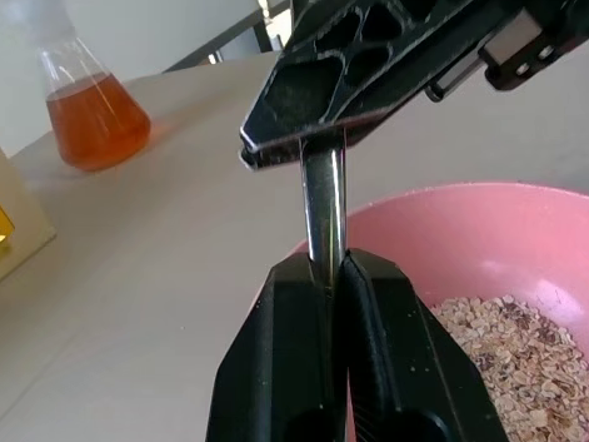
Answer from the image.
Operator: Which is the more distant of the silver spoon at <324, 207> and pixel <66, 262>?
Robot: Pixel <66, 262>.
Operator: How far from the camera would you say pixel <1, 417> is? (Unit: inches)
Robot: 9.3 inches.
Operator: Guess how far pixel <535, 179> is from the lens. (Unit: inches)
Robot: 10.8 inches.
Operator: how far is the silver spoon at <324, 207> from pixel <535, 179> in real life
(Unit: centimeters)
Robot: 22.2 centimeters.
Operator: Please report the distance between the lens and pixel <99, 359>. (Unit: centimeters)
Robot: 25.3 centimeters.
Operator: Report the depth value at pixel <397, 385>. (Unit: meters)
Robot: 0.061 meters.
